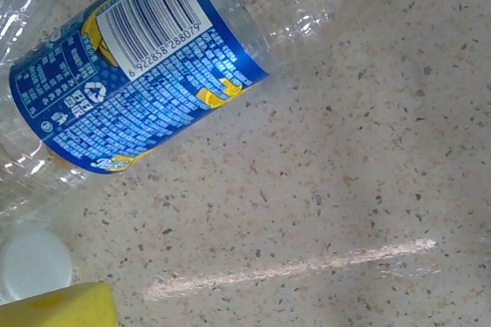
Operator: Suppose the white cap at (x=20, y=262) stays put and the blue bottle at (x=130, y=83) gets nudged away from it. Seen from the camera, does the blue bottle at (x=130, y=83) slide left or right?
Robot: right
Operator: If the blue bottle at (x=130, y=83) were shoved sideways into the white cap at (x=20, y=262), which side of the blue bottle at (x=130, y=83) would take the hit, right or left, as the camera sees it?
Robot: left
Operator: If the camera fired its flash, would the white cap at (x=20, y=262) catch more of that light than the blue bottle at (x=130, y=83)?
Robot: no
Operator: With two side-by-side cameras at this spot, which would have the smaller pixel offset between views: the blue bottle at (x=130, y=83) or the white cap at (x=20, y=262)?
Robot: the white cap
